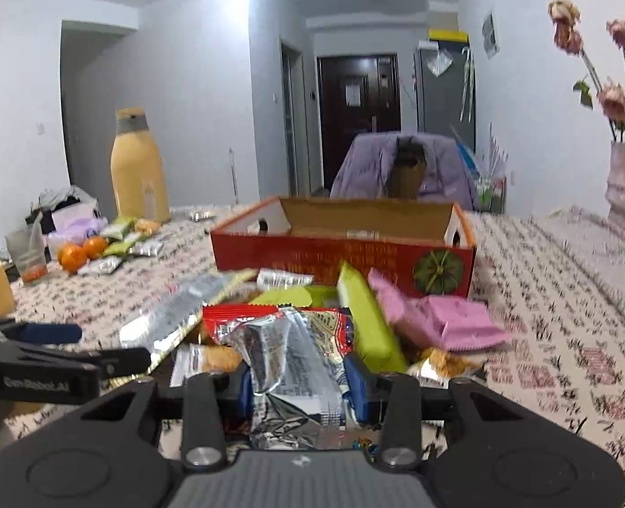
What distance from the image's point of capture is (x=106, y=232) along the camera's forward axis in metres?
0.583

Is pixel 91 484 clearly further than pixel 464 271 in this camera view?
No

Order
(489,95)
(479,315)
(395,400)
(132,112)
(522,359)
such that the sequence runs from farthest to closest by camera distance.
(489,95) → (132,112) → (479,315) → (522,359) → (395,400)

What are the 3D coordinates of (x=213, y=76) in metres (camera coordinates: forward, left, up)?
(2.688, 0.902, 1.674)

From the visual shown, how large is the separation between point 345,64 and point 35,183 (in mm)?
4194

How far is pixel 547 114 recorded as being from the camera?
112.0cm

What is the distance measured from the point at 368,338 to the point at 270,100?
11.021 feet

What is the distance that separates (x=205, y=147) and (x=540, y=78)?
278.1 centimetres

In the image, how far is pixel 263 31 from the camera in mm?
2767

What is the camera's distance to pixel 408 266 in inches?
14.00

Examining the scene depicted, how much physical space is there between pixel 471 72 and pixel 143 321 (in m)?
3.279

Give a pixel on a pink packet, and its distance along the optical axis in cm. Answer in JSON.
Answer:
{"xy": [440, 320], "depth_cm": 28.9}

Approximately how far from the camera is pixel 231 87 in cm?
270.4

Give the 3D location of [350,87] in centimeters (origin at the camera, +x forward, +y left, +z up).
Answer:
(443.9, -56.5, 244.6)

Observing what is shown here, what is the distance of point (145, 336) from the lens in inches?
10.38

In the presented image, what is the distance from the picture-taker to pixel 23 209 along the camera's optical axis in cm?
181.6

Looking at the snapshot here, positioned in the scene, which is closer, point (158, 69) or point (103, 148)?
point (158, 69)

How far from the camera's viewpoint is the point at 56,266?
54.9cm
